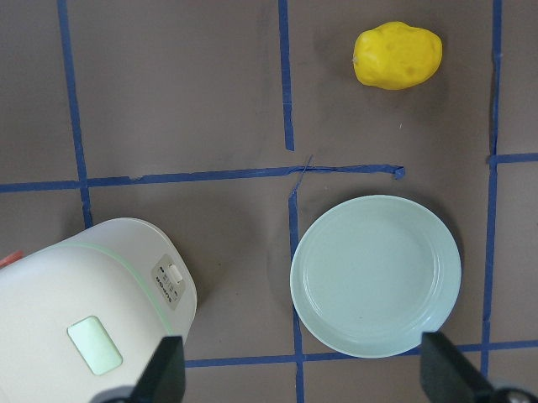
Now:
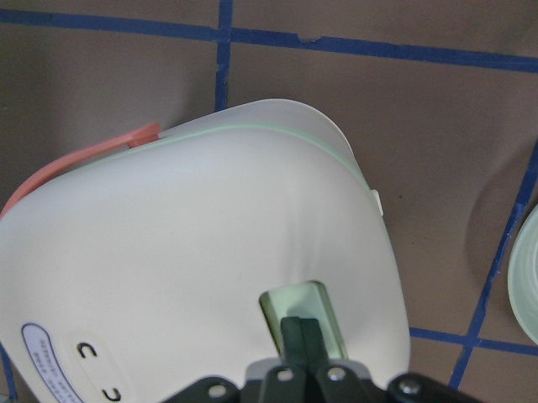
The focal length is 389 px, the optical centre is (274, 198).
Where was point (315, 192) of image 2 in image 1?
[89, 271]
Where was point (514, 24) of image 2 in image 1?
[251, 152]
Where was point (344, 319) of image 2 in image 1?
[116, 333]
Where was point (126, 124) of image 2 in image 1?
[26, 250]
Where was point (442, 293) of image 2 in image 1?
[268, 325]
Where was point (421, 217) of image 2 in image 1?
[237, 275]
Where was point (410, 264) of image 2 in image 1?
[240, 309]
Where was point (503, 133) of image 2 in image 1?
[268, 212]
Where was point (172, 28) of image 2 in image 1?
[49, 185]
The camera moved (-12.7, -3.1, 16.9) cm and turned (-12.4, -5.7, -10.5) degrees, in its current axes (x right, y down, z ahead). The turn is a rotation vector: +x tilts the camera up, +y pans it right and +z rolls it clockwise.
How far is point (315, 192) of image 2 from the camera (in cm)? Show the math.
In image 1: (89, 271)
Lens distortion: small
Without the rotation = (89, 271) rotated by (12.4, 5.7, 10.5) degrees = (134, 155)
Parallax in x = 134 − 315 = -181 px
Pixels from centre = 134 − 274 = -140 px
Depth = (focal length × move right − pixels from centre × move ahead) / parallax = (389 × (-12.7) − (-140) × 16.9) / (-181) = (-4940.3 − (-2366)) / (-181) = -2574.3 / (-181) = 14.2 cm
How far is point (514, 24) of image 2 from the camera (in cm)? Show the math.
In image 1: (251, 152)
Lens distortion: small
Without the rotation = (251, 152) rotated by (12.4, 5.7, 10.5) degrees = (307, 63)
Parallax in x = 307 − 514 = -207 px
Pixels from centre = 307 − 274 = 33 px
Depth = (focal length × move right − pixels from centre × move ahead) / parallax = (389 × (-12.7) − 33 × 16.9) / (-207) = (-4940.3 − 557.7) / (-207) = -5498 / (-207) = 26.6 cm
